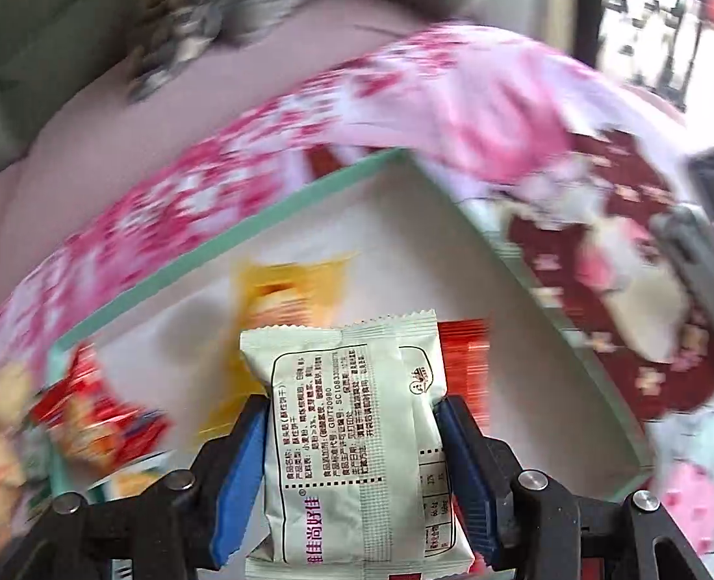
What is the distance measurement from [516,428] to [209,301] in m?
0.193

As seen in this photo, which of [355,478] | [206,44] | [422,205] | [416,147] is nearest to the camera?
[355,478]

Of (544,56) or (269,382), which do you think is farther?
(544,56)

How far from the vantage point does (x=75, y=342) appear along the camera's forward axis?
22.8cm

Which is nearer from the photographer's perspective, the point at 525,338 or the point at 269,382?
the point at 269,382

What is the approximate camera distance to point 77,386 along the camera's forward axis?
0.176 metres

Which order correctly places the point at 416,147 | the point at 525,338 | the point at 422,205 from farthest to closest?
the point at 416,147 > the point at 422,205 > the point at 525,338

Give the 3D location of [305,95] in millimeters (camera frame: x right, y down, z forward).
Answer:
(-48, -185, 345)

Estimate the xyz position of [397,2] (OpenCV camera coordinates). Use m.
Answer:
(0.055, -0.380, 0.428)

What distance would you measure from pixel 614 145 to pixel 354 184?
0.652 feet

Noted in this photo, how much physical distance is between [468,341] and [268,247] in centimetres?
13.7

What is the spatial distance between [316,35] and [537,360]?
0.430 m

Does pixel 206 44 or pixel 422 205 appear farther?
pixel 206 44

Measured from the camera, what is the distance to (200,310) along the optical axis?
24.1cm

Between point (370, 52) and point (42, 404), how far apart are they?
44.1 cm

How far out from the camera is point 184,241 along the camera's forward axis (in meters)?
0.280

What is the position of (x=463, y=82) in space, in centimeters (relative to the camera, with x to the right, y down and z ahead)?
(9.2, -17.9, 30.4)

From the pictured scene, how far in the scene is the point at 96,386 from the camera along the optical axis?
0.185m

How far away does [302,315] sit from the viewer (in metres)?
0.171

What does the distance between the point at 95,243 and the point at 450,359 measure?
0.326m

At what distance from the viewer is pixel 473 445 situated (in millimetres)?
87

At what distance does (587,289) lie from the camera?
0.192 m

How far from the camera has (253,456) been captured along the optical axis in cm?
9.3
